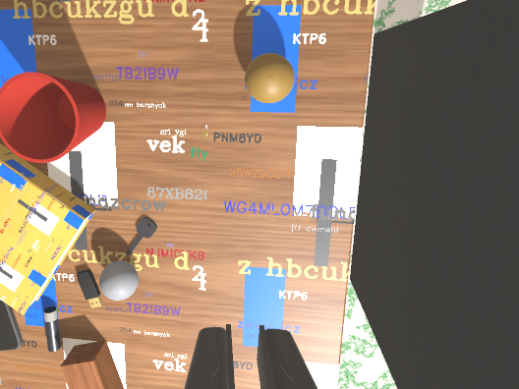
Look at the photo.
What is the distance between the camera and the plug seen at (89,288)? Answer in a sentence.
=> I'd estimate 437 mm.
Please estimate how far the block seen at (92,375) lies ahead of the gripper tips along its pointing axis. Answer in a sentence.
=> That'd be 251 mm.
Based on the wrist camera, what up or down move of the end effector aligns it with the block seen at (92,375)? Answer in a sentence.
=> Offset is 278 mm down.
